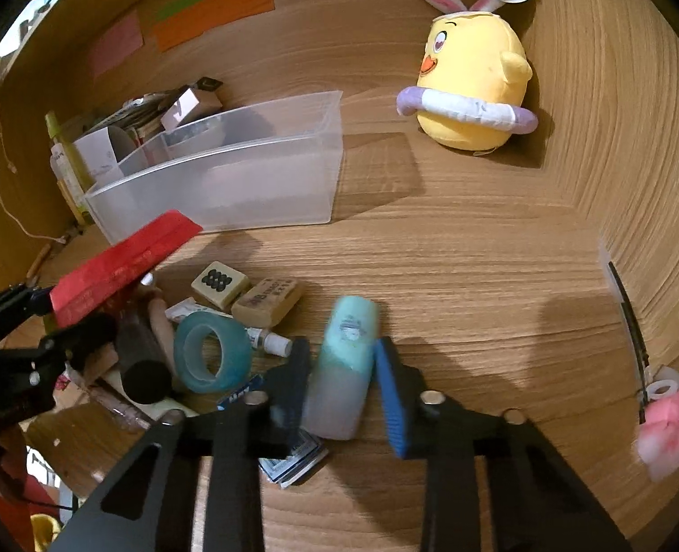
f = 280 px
Prompt: What is the depth value of the spot at pixel (549, 337)?
Response: roughly 0.117 meters

Prompt: Which has the larger depth value, the spot at pixel (395, 401) or the spot at pixel (245, 343)?
Response: the spot at pixel (245, 343)

Prompt: Need the farther of the spot at pixel (511, 112) and the spot at pixel (194, 310) from the camera.
Response: the spot at pixel (511, 112)

Prompt: What depth would a depth sensor at the camera report for the spot at pixel (209, 175)?
Response: roughly 0.176 meters

Prompt: Tell me the distance from the viewpoint to the spot at pixel (349, 426).
Response: roughly 0.100 meters

Prompt: What distance is there between the spot at pixel (194, 310) and the spot at pixel (511, 112)?
Response: roughly 0.294 meters

